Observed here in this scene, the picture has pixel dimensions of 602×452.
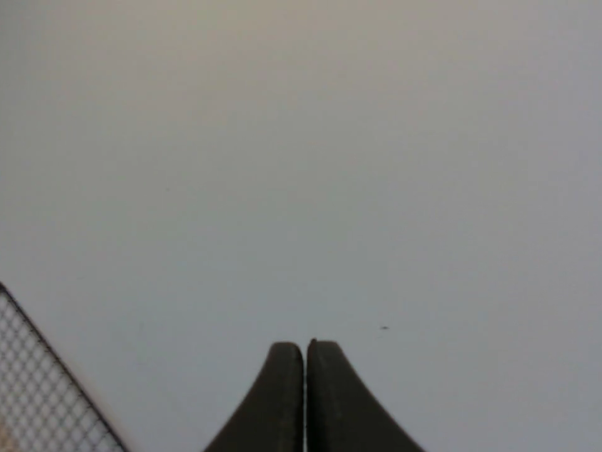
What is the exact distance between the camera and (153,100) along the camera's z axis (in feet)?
1.994

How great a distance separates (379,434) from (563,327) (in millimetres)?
368

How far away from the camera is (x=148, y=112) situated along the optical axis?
2.004 feet

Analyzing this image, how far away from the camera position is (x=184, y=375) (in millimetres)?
575

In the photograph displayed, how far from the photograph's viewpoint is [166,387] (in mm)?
587

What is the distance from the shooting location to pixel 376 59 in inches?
18.44

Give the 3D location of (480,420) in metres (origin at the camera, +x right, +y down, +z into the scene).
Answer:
(0.135, 0.147, 0.431)

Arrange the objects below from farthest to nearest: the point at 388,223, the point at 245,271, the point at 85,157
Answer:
the point at 85,157 > the point at 245,271 > the point at 388,223

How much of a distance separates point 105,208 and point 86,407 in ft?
0.724

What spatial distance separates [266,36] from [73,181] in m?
0.302

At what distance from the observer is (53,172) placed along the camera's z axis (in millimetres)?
689

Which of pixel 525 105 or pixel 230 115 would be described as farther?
pixel 230 115

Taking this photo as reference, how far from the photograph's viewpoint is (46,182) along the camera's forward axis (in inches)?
27.37

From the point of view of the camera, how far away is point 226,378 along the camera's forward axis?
0.550 m

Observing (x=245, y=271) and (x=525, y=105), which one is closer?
(x=525, y=105)

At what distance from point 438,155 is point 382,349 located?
0.539ft

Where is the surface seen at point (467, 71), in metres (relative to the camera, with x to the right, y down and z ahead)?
(0.123, -0.114, 0.429)

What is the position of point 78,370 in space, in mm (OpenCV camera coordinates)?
(-257, 167, 653)

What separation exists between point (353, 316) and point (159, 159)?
270 mm

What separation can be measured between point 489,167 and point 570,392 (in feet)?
0.551

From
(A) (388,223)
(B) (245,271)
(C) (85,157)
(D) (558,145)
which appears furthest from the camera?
(C) (85,157)

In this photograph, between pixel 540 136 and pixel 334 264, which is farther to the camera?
pixel 334 264

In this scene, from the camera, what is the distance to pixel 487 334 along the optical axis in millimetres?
429
